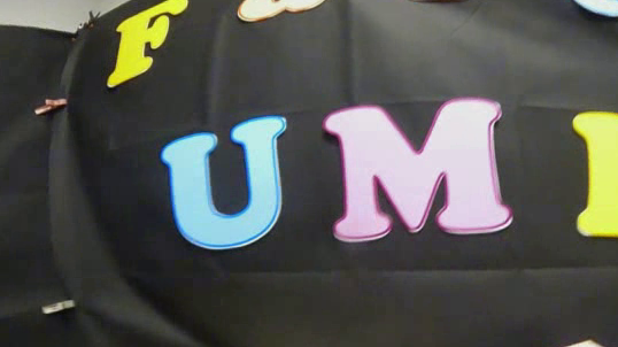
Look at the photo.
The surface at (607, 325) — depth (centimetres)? about 56.3 centimetres
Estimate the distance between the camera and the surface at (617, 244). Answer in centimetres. about 58.7 centimetres
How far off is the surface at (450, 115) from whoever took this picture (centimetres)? about 70.8 centimetres
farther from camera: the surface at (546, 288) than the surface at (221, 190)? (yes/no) no
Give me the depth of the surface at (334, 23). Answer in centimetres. about 81.1 centimetres
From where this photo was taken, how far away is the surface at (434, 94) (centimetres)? about 72.4 centimetres
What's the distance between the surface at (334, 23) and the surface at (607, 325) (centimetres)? about 98.9 centimetres
